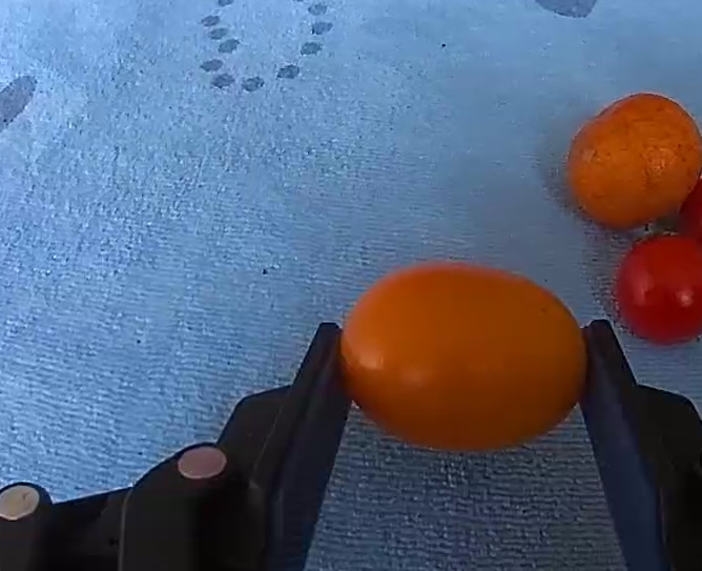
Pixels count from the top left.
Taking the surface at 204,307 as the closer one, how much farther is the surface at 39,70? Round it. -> 6 cm.
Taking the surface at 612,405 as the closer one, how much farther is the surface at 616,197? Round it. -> 6 cm.
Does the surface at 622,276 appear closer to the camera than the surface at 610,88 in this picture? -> yes
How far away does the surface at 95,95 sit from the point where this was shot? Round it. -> That's 21 cm.
